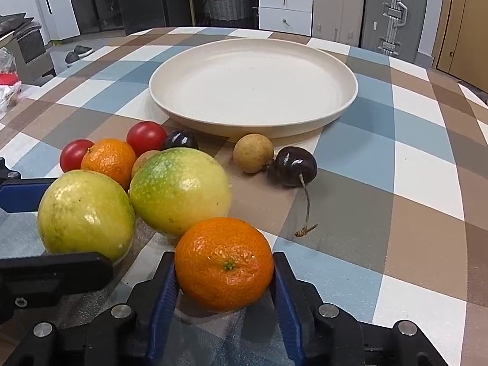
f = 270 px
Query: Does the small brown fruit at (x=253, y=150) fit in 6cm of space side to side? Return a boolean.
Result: True
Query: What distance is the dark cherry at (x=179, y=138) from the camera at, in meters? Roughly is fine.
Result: ~0.17m
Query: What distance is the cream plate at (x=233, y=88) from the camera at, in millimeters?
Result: ~259mm
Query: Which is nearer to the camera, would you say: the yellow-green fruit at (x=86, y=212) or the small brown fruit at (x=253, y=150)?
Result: The yellow-green fruit
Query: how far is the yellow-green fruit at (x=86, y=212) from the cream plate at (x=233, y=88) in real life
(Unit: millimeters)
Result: ~208mm
